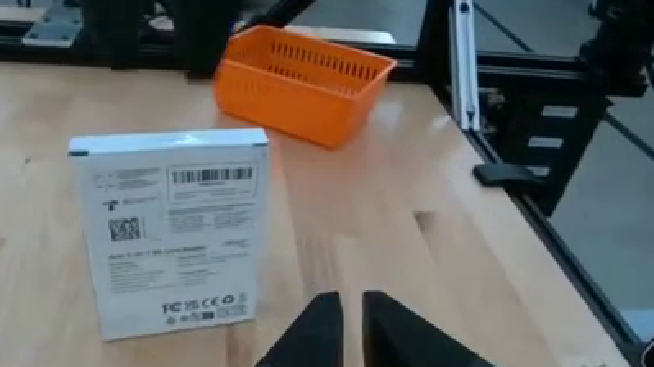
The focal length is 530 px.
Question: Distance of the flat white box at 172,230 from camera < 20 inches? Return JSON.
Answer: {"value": true}

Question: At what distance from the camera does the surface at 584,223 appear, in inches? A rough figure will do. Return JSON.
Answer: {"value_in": 76}

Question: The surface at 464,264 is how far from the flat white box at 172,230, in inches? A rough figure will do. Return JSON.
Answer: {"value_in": 8}

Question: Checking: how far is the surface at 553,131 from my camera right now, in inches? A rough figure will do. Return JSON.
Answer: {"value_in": 27}

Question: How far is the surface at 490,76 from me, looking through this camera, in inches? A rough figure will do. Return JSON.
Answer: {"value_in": 25}

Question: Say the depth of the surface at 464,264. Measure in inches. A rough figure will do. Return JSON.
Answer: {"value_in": 14}

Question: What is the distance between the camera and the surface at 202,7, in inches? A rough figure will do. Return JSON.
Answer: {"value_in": 7}

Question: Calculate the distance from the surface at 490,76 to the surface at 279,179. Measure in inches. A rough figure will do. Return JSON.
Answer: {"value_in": 13}

